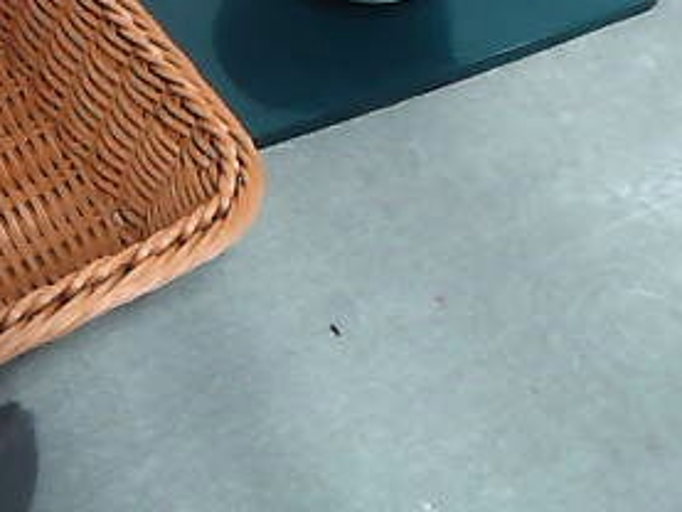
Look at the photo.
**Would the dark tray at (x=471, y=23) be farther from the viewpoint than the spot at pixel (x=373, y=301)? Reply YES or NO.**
YES

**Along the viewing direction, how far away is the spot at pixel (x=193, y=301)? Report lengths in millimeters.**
407

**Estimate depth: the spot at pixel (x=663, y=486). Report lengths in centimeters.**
39.5

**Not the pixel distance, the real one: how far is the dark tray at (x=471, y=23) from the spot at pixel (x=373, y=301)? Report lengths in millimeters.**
157

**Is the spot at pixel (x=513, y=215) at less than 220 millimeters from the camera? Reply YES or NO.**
NO

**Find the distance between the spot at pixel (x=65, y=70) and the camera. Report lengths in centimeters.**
41.8

